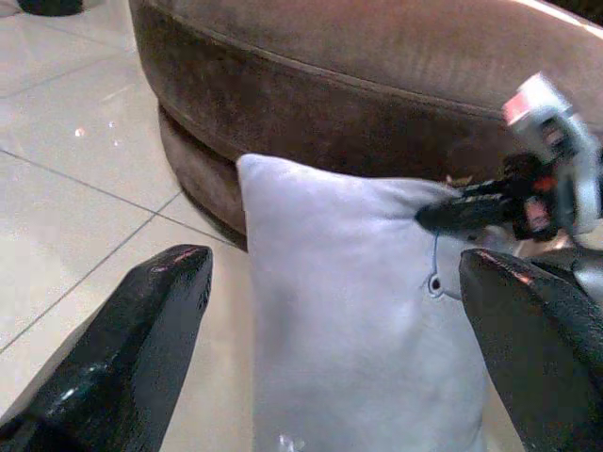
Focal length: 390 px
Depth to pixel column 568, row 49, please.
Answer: Pixel column 568, row 49 lies at roughly 347 mm from the camera.
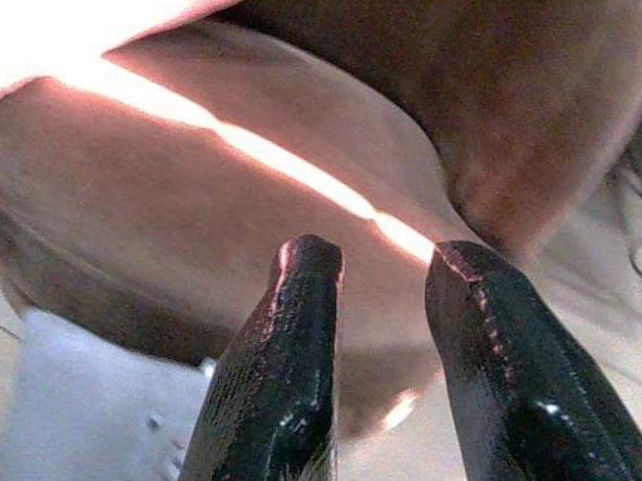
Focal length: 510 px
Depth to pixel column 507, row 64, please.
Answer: Pixel column 507, row 64 lies at roughly 569 mm from the camera.
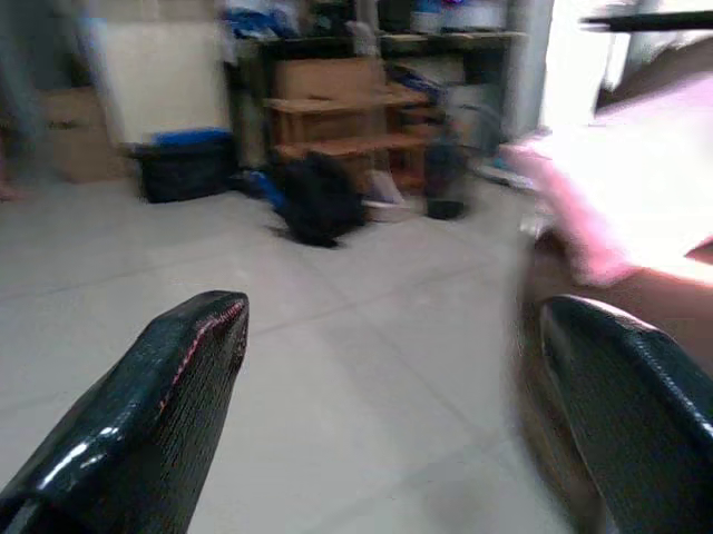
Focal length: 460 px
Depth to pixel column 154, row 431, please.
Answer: Pixel column 154, row 431 lies at roughly 60 mm from the camera.
